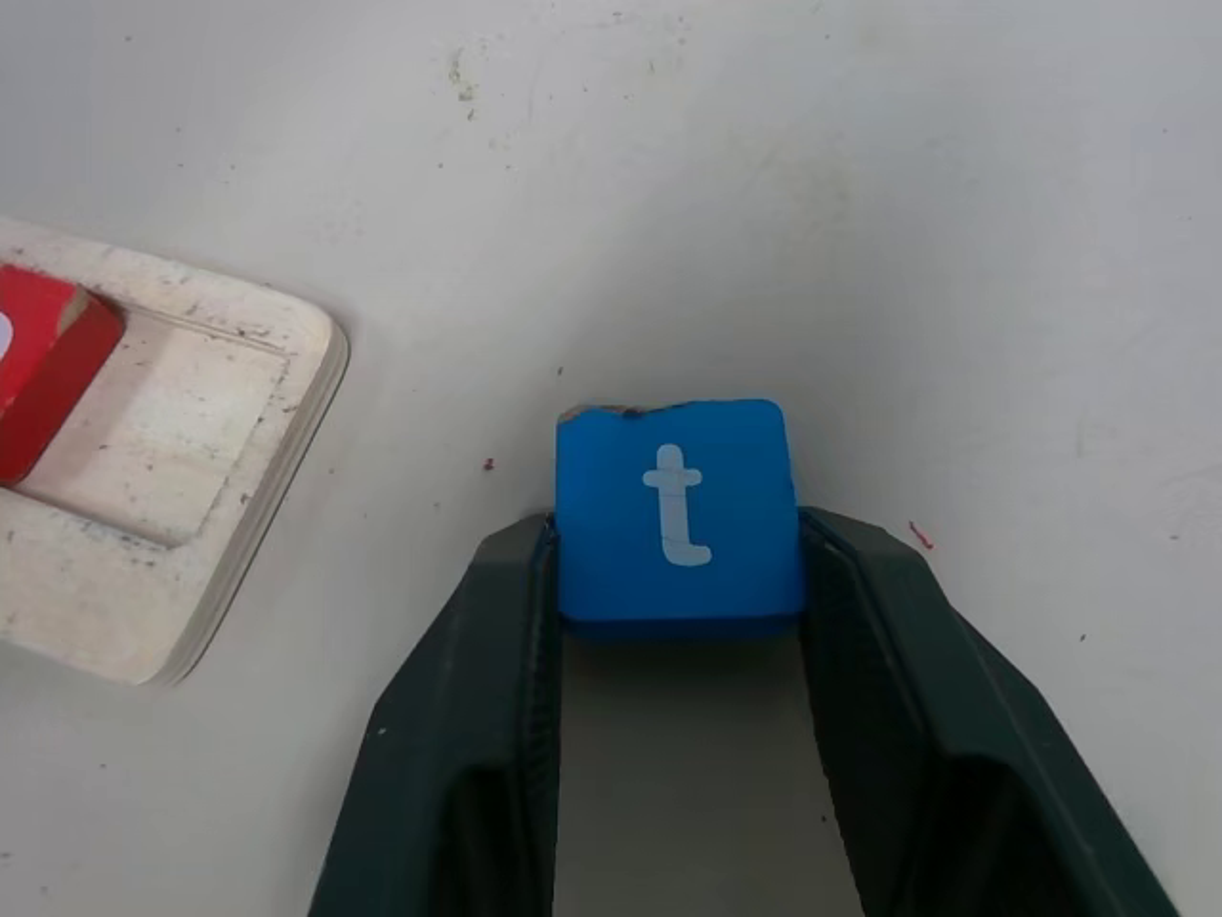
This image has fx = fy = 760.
Does the blue block located at (676, 507) have a width larger than 6 centimeters?
No.
